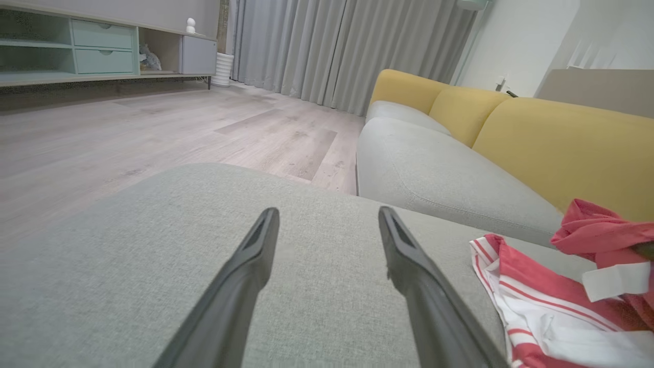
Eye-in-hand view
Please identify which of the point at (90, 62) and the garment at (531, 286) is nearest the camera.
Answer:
garment at (531, 286)
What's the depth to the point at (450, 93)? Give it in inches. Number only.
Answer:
86.0
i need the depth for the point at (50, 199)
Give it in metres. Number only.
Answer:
0.723
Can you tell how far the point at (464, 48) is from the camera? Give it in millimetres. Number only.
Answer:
3011
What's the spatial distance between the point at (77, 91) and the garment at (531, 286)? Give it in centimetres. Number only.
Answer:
246.5
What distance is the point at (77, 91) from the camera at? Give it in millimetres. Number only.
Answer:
1608
